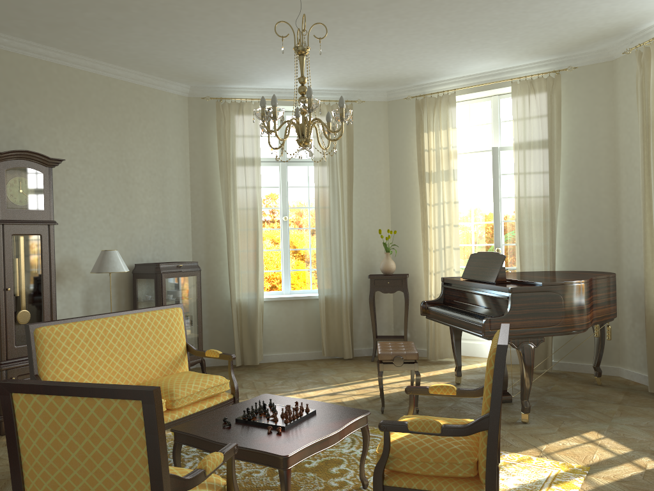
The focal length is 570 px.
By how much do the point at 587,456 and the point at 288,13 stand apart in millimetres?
4285

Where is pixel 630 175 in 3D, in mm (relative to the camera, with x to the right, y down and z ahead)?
(3235, -745, 6034)

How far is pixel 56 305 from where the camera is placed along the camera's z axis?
5288mm

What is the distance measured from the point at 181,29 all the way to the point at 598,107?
4.56 metres

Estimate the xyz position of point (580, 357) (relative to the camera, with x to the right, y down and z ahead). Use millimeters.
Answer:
(2908, 1280, 6504)

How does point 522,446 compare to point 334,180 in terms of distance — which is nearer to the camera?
point 522,446

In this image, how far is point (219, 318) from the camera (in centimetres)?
739

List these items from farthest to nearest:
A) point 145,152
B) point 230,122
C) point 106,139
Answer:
point 230,122 → point 145,152 → point 106,139

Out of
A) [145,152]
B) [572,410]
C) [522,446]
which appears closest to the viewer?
[522,446]

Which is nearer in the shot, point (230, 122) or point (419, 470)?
point (419, 470)

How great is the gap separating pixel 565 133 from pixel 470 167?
131cm

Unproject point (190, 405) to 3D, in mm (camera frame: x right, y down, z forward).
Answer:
(-988, 1154, 4103)

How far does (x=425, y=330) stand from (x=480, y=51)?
355 centimetres

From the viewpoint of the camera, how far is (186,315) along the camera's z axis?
6.52 meters

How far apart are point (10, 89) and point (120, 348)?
301cm

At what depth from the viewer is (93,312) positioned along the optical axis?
20.2 ft

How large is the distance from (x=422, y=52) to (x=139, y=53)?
3011mm

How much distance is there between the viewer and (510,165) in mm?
7002

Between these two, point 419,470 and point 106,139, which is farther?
point 106,139

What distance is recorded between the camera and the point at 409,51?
6104 millimetres

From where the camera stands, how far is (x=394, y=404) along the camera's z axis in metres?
5.44

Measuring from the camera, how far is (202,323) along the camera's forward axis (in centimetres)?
735

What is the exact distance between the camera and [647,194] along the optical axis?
555cm
